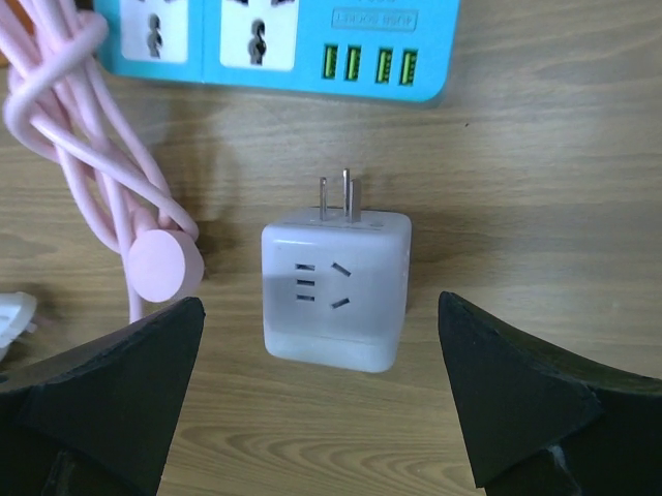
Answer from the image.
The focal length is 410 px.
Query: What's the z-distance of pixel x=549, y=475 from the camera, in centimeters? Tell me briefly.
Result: Looking through the camera, pixel x=549, y=475 is about 7 centimeters away.
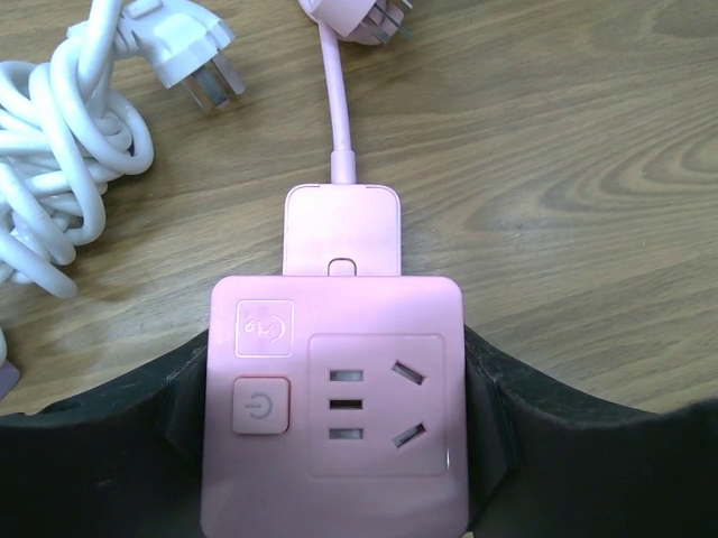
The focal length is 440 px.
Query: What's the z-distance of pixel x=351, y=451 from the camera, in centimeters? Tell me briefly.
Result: Looking through the camera, pixel x=351, y=451 is about 10 centimeters away.
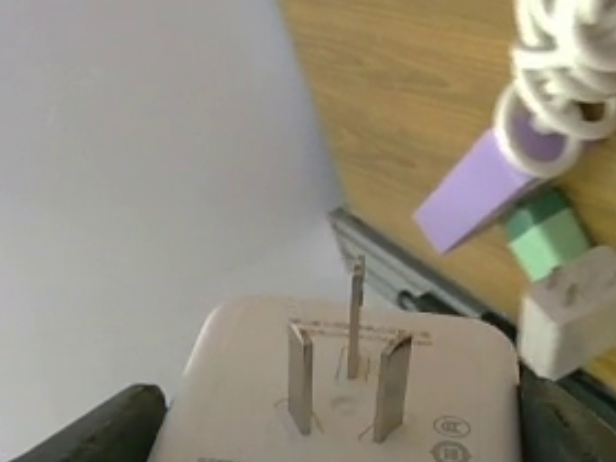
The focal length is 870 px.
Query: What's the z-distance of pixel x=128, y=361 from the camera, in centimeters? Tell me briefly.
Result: Looking through the camera, pixel x=128, y=361 is about 88 centimeters away.
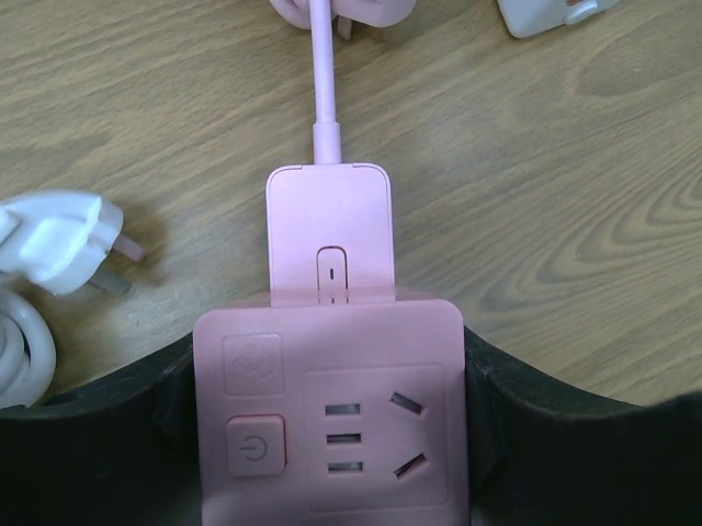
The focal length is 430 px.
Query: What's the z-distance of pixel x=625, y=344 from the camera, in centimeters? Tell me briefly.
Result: Looking through the camera, pixel x=625, y=344 is about 20 centimeters away.
